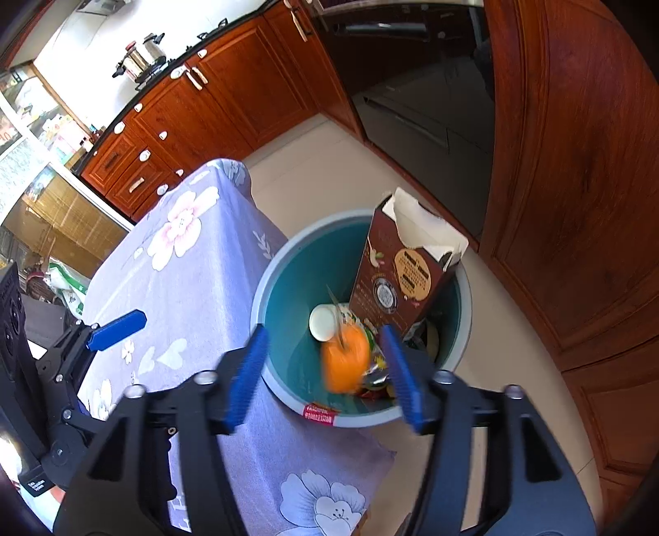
Work out how far point 176,99 is from the camera's viewpoint.
A: 84 cm
B: 38 cm
A
Pick the farther one: point 214,142 or point 214,67.
A: point 214,67
B: point 214,142
B
If I'm looking through this camera, how far away is point 205,318?
A: 50 cm
B: 11 cm
C: 24 cm
C
What's the camera's distance to point 325,115?
A: 391 cm
B: 212 cm
C: 720 cm
D: 115 cm
D
Distance of point 256,169 from the lens?
A: 62 cm
B: 126 cm
C: 255 cm
B
Can you tell how far point 248,80 is from the camera?
A: 93 cm
B: 49 cm
A
how far between point 256,169 and point 214,142
A: 13 cm
B: 6 cm
C: 28 cm
D: 3 cm
C
